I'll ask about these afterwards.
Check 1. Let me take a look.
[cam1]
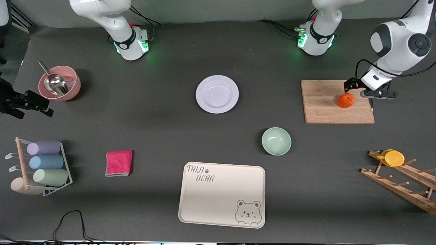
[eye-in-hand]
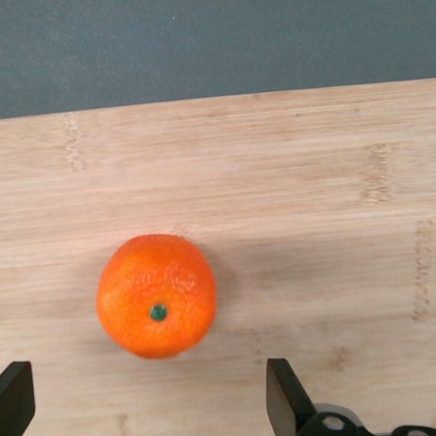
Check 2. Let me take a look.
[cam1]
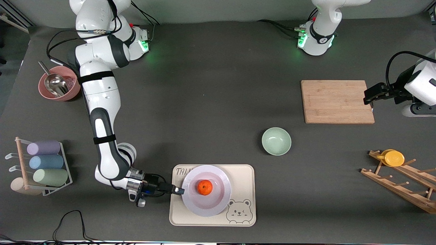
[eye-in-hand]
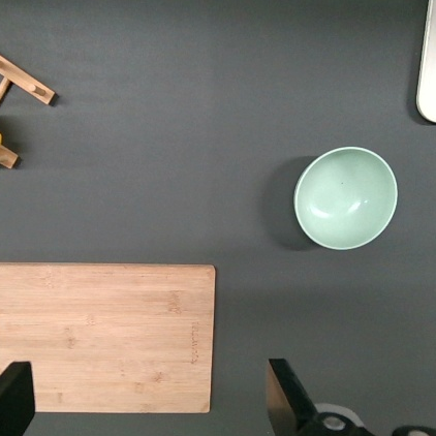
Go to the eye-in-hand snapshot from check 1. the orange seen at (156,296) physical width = 6.5 cm
